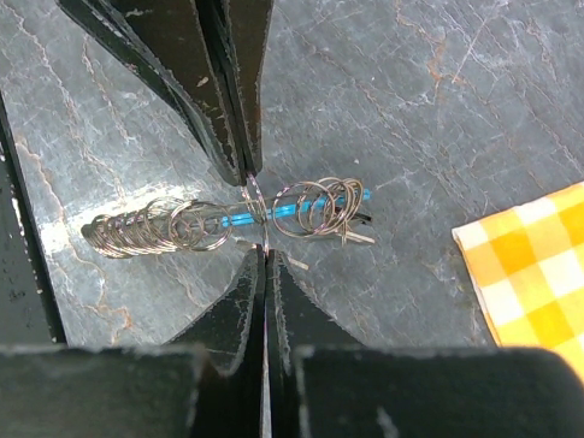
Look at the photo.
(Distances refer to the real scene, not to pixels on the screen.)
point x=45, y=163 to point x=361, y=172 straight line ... 8.5 inches
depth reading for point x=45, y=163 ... 12.3 inches
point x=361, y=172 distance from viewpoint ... 12.7 inches
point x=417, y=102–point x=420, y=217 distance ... 3.2 inches
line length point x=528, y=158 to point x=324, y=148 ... 5.6 inches
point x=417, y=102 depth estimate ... 13.1 inches
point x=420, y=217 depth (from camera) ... 12.6 inches
